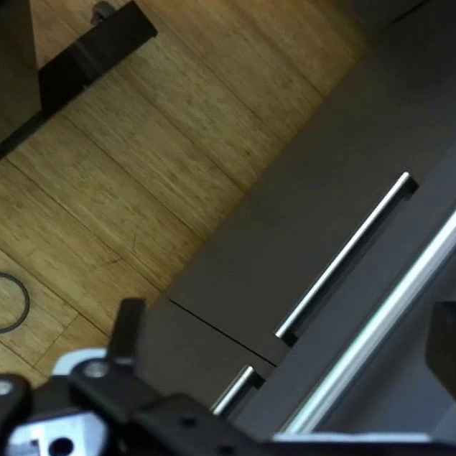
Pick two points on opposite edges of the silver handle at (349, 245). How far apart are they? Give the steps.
True size ≈ 17.3 cm
Edges: (277, 336), (408, 173)
Size in pixels = √((408 − 277)² + (336 − 173)²) = 209 px
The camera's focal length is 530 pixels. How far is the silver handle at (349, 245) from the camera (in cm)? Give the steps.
Depth = focal length × true size / size in pixels = 530 × 17.3 / 209 = 43.9 cm
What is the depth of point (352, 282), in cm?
37.7
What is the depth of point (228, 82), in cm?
108.1
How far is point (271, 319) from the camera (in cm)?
49.8
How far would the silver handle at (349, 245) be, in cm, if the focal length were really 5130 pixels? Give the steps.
Depth = focal length × true size / size in pixels = 5130 × 17.3 / 209 = 424.6 cm
